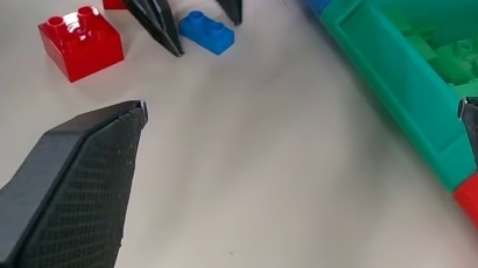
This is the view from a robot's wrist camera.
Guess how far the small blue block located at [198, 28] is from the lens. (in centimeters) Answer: 26.9 cm
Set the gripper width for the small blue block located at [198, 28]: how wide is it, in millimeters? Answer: 16 mm
